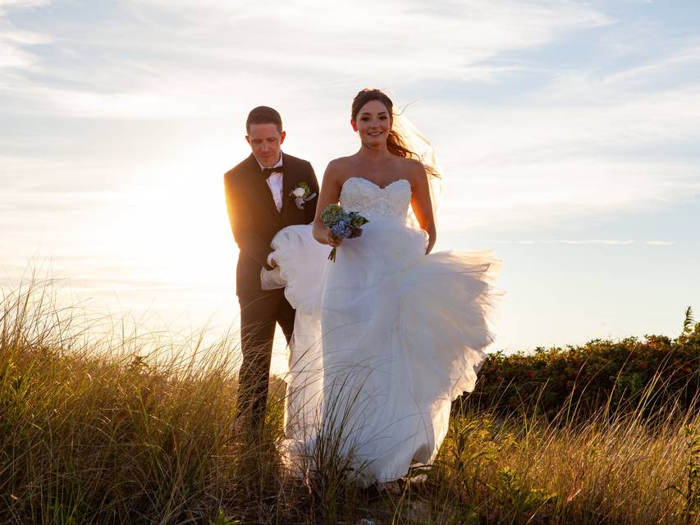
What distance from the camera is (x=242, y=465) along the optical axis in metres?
5.91

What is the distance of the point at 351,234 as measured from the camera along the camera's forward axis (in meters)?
6.26

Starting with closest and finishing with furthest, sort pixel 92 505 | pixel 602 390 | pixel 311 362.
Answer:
pixel 92 505, pixel 311 362, pixel 602 390

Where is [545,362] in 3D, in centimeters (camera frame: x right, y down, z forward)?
(272, 139, 1153)

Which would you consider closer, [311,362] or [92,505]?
[92,505]

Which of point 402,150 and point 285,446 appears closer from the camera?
point 285,446

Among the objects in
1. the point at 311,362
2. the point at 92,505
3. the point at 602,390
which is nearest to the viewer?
the point at 92,505

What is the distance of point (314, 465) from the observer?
5.95m

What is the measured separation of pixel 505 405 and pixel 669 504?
5285 millimetres

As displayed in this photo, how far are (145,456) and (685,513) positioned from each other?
393cm

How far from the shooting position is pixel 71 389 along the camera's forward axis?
6.29 metres

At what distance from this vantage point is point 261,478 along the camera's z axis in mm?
5745

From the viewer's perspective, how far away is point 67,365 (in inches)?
267

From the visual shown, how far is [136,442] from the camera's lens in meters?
5.84

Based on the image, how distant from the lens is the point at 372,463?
5959 millimetres

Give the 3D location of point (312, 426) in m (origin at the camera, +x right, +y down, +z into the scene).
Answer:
(-0.28, 1.23, 6.24)

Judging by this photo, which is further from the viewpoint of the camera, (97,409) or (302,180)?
(302,180)

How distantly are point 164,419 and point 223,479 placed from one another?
2.25 ft

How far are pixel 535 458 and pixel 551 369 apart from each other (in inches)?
184

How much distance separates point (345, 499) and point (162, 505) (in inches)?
47.7

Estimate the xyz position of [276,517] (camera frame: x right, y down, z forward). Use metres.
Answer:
(-0.49, 1.69, 5.54)

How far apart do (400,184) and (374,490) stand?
7.71 feet

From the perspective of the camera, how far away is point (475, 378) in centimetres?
639
